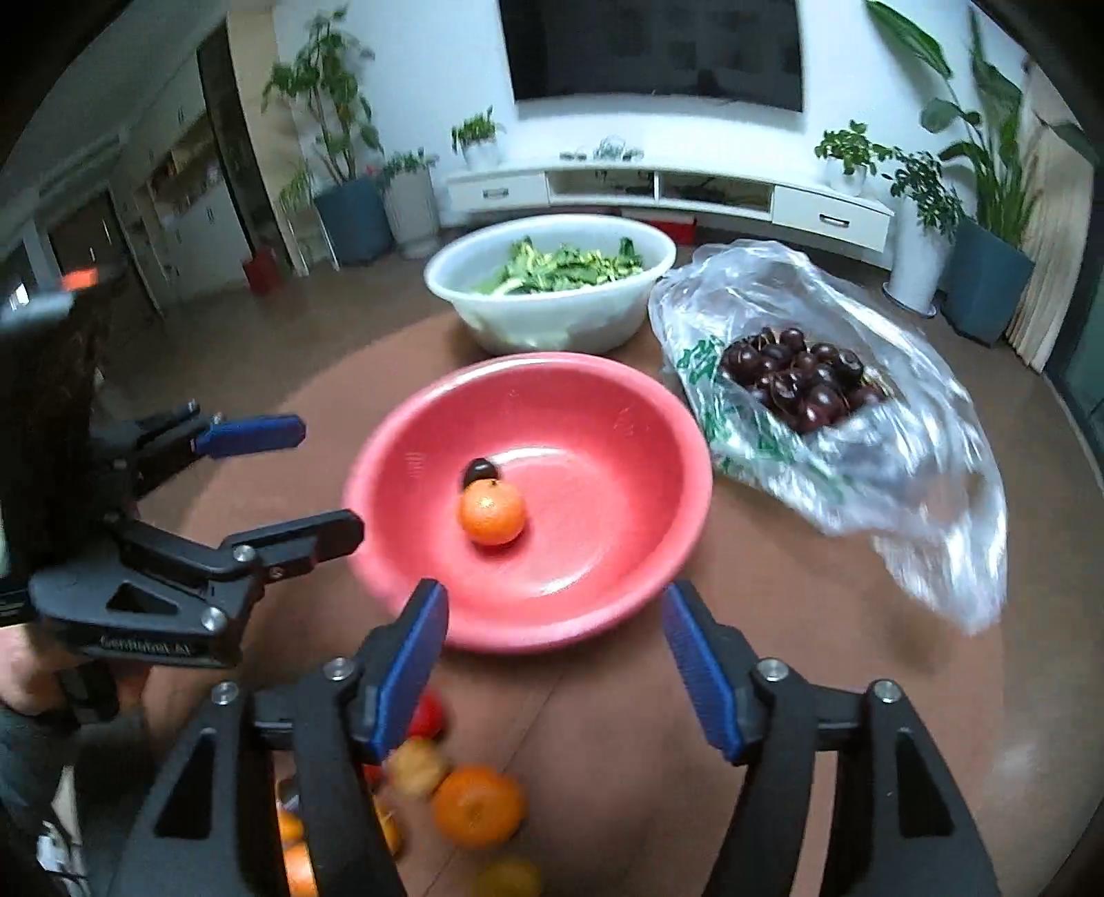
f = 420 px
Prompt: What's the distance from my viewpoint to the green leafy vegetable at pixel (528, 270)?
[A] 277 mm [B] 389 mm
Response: [B]

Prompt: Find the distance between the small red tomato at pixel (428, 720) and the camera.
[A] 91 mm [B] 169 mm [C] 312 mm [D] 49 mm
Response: [B]

